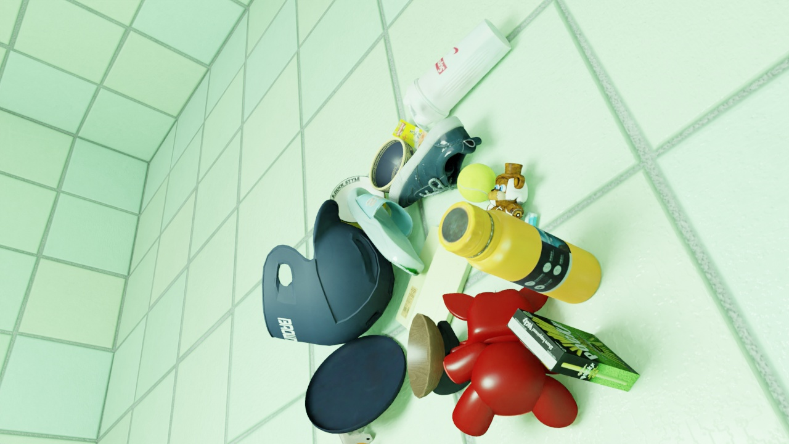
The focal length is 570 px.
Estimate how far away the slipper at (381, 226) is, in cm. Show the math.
Edges: (355, 187), (419, 273)
Real size across the line of sight ≈ 19.6 cm
Size in pixels = sqrt((419 - 355)^2 + (273 - 187)^2) = 107 px
Depth = focal length * real size / size in pixels = 570 * 19.6 / 107 = 104.4 cm
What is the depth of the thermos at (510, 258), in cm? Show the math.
Edges: (441, 218), (597, 290)
Real size across the line of sight ≈ 21.4 cm
Size in pixels = sqrt((597 - 441)^2 + (290 - 218)^2) = 172 px
Depth = focal length * real size / size in pixels = 570 * 21.4 / 172 = 70.9 cm
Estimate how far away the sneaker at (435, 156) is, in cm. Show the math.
Edges: (463, 125), (402, 207)
Real size across the line of sight ≈ 18.5 cm
Size in pixels = sqrt((463 - 402)^2 + (207 - 125)^2) = 102 px
Depth = focal length * real size / size in pixels = 570 * 18.5 / 102 = 103.4 cm
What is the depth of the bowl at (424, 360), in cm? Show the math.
Edges: (420, 313), (420, 398)
Real size across the line of sight ≈ 11.9 cm
Size in pixels = 398 - 313 = 85 px
Depth = focal length * real size / size in pixels = 570 * 11.9 / 85 = 79.8 cm
